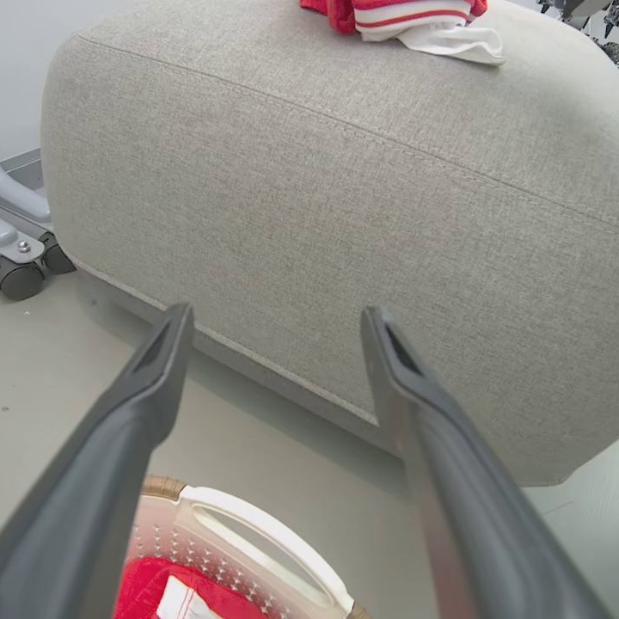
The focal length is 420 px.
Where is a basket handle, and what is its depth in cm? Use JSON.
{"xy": [265, 533], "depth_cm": 23.0}
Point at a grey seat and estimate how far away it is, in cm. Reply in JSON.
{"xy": [384, 198], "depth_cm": 26.0}
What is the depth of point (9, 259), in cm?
50.2
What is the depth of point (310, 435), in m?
0.460
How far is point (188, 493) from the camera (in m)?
0.248
